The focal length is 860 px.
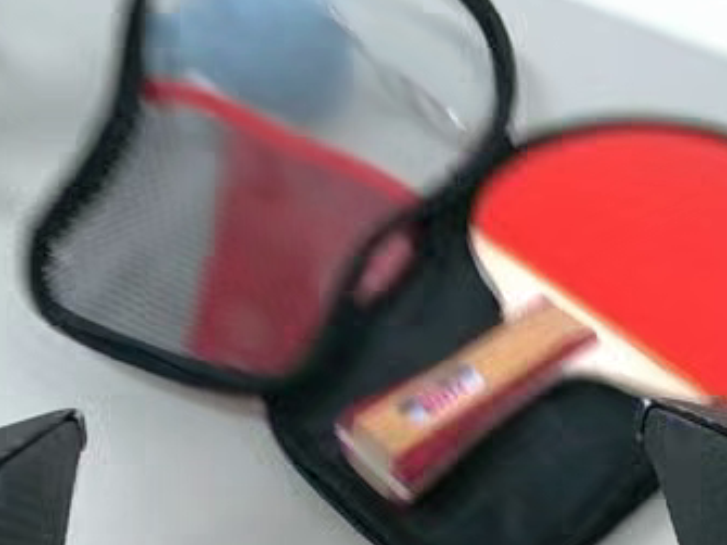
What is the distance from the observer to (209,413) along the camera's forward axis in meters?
0.257

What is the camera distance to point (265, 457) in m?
0.250

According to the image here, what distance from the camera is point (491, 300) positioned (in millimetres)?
283

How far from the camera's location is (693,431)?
0.322 ft

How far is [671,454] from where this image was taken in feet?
0.340

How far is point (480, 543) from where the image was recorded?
226mm

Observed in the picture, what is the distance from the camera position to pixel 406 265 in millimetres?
292

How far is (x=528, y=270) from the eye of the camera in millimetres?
293

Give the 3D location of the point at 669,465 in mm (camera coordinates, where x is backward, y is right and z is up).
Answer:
(-103, 36, -23)

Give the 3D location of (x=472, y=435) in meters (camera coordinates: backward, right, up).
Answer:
(-0.244, 0.030, -0.046)

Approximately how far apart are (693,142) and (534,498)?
0.570 feet

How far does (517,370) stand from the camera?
25.3 cm

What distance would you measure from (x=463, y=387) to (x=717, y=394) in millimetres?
79

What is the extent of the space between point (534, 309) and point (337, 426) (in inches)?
2.97

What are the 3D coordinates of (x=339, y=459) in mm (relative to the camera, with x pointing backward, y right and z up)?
(-241, -7, -53)
